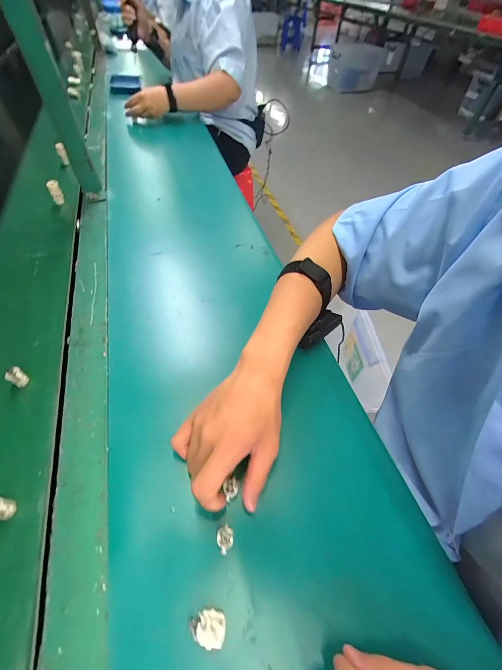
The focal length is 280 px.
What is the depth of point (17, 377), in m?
0.33
